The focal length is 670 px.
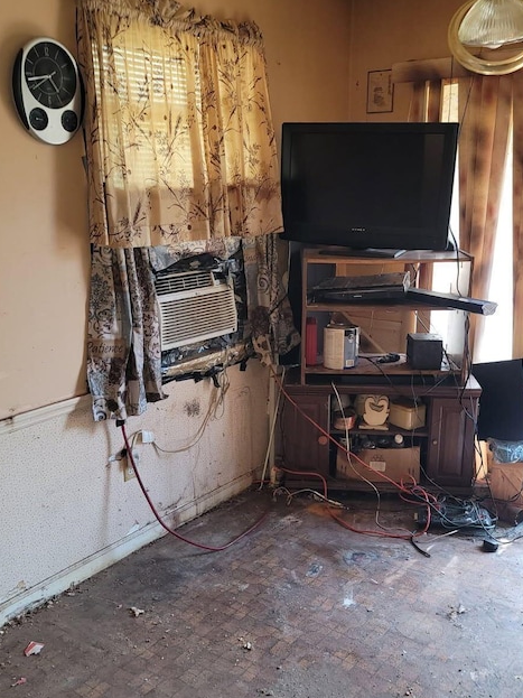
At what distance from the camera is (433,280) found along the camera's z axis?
3.62m

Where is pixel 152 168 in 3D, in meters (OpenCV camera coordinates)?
(-0.42, -0.70, 2.63)

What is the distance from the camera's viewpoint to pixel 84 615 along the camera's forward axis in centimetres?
252

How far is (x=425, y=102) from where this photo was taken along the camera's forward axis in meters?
3.41

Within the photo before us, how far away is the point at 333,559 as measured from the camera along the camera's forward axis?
287 cm

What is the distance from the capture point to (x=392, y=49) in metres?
3.58

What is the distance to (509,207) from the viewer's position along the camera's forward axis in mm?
3298

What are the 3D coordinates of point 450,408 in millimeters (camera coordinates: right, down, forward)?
(929, 292, 3260)

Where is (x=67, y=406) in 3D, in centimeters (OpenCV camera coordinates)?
(-75, 22, 259)

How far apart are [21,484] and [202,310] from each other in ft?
3.53

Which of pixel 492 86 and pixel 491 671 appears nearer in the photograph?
pixel 491 671

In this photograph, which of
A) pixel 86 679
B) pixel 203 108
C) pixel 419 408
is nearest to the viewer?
pixel 86 679

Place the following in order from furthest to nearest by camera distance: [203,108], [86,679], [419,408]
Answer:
1. [419,408]
2. [203,108]
3. [86,679]

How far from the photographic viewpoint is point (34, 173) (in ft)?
7.73

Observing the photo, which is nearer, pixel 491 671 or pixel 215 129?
pixel 491 671

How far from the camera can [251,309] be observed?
11.0 ft

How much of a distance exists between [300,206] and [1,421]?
1.74 metres

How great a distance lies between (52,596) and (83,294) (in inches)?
47.2

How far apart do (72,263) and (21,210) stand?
0.93 ft

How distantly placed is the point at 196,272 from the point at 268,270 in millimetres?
485

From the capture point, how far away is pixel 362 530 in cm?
312

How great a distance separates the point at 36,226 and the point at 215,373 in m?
1.14

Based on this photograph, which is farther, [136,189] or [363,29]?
[363,29]
